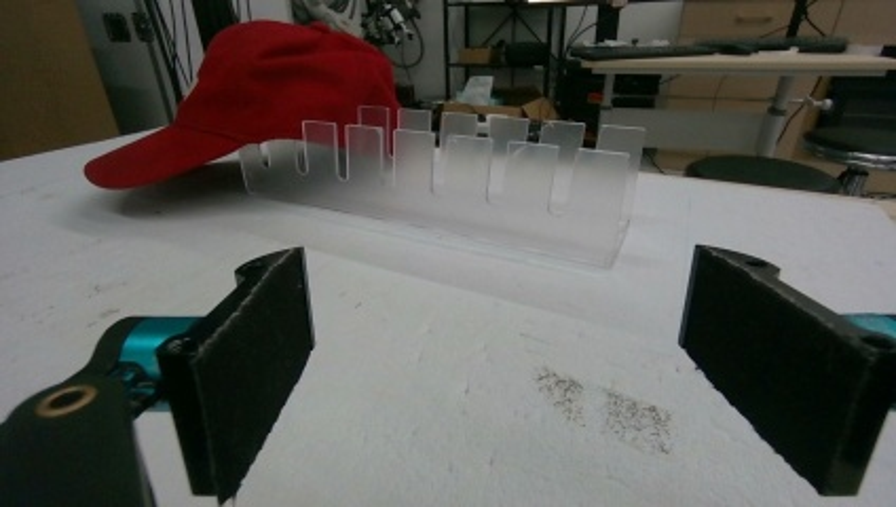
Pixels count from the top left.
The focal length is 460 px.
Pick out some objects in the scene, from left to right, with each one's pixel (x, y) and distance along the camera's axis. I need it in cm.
1. wooden cabinet: [51, 91]; 150.2 cm
2. red baseball cap: [256, 81]; 33.9 cm
3. white desk: [436, 374]; 18.6 cm
4. cardboard box: [480, 55]; 301.5 cm
5. cardboard box: [518, 102]; 267.1 cm
6. clear acrylic rack: [548, 197]; 25.6 cm
7. white desk: [664, 129]; 174.6 cm
8. black stool: [730, 167]; 108.7 cm
9. black stool: [859, 148]; 116.6 cm

